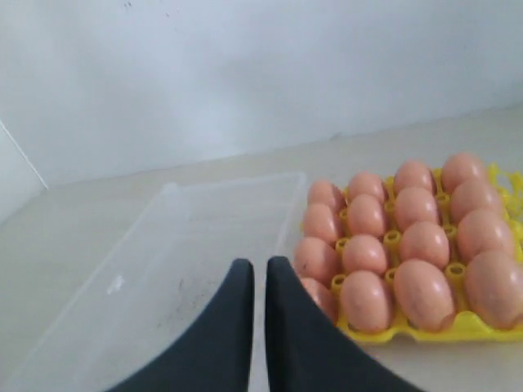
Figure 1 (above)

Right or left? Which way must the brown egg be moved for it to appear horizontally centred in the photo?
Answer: left
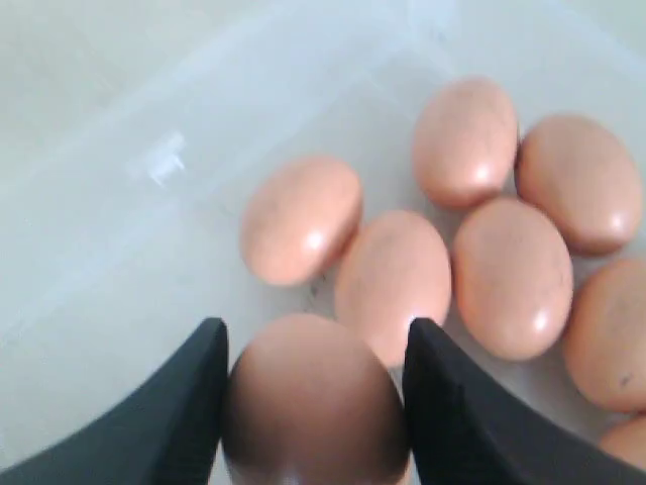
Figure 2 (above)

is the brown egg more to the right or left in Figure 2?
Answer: right
